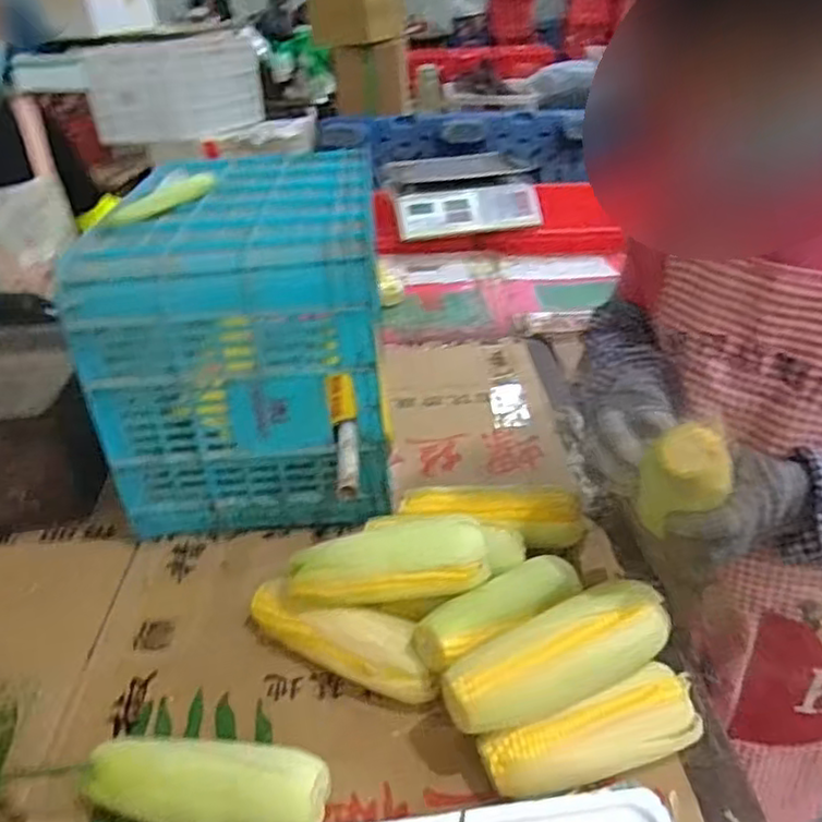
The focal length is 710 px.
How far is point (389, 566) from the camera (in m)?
0.61
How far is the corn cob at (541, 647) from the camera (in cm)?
55.7
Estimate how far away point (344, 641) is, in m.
0.63
